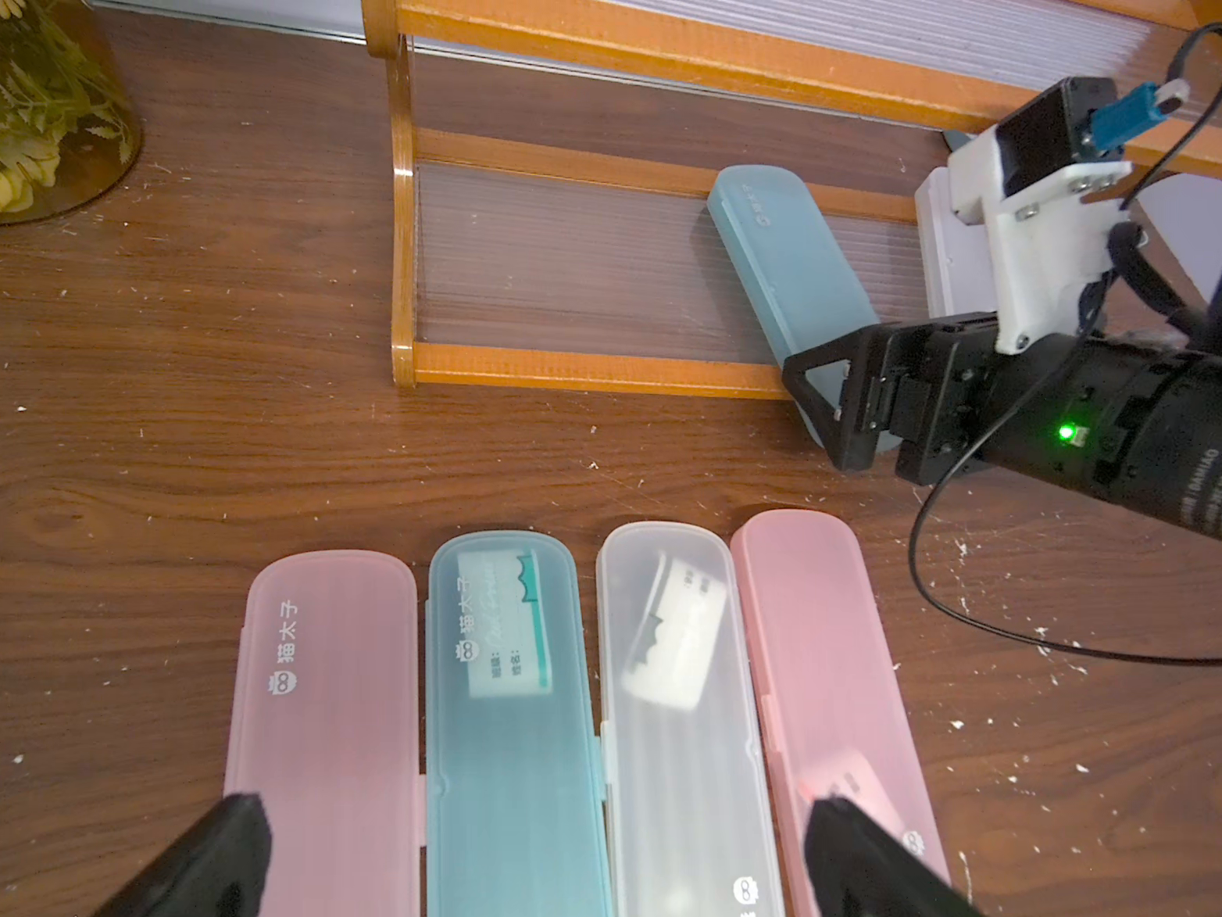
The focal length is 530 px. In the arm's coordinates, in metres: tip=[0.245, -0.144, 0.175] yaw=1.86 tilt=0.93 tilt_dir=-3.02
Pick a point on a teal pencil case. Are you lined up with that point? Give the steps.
Teal pencil case: pixel (518, 865)
Where the gripper would land if lowered straight down: (479, 790)
Gap right in the picture ~ 0.017 m
Gap up in the picture ~ -0.026 m
Picture right, in the arm's axes = (cos(yaw), sin(yaw)) = (cos(1.86), sin(1.86)) = (-0.285, 0.958)
Picture up, in the arm's axes = (-sin(yaw), cos(yaw)) = (-0.958, -0.285)
Move = gap right * picture right + gap up * picture up = 0.017 * (-0.285, 0.958) + (-0.026) * (-0.958, -0.285) = (0.020, 0.024) m
Goal = tip + move = (0.245, -0.144) + (0.020, 0.024) = (0.265, -0.120) m
Distance to move = sqrt(0.020**2 + 0.024**2) = 0.031 m
Lined up (within 0.02 m)? 0.031 >= 0.02, so no
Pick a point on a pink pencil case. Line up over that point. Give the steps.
Pink pencil case: pixel (836, 731)
Where the gripper would land if lowered straight down: (479, 790)
Gap right in the picture ~ 0.174 m
Gap up in the picture ~ 0.023 m
Picture right, in the arm's axes = (cos(yaw), sin(yaw)) = (cos(1.86), sin(1.86)) = (-0.285, 0.958)
Picture up, in the arm's axes = (-sin(yaw), cos(yaw)) = (-0.958, -0.285)
Move = gap right * picture right + gap up * picture up = 0.174 * (-0.285, 0.958) + 0.023 * (-0.958, -0.285) = (-0.072, 0.160) m
Goal = tip + move = (0.245, -0.144) + (-0.072, 0.160) = (0.173, 0.016) m
Distance to move = sqrt((-0.072)**2 + 0.160**2) = 0.175 m
Lined up to begin with (within 0.02 m)? 0.175 >= 0.02, so no
